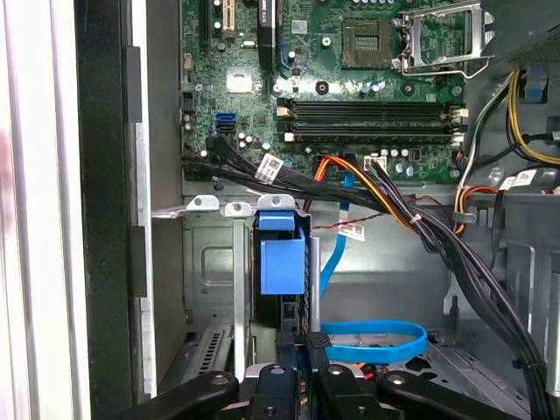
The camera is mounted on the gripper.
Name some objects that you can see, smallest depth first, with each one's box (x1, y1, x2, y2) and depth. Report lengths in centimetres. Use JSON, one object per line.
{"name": "blue plastic drive caddy", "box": [258, 211, 307, 295], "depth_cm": 16.5}
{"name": "black cable bundle", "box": [184, 136, 556, 420], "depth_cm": 21.4}
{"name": "yellow cable", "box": [508, 71, 560, 165], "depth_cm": 28.0}
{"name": "metal CPU socket bracket", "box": [392, 0, 494, 79], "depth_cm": 29.6}
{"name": "green motherboard", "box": [181, 0, 468, 184], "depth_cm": 29.9}

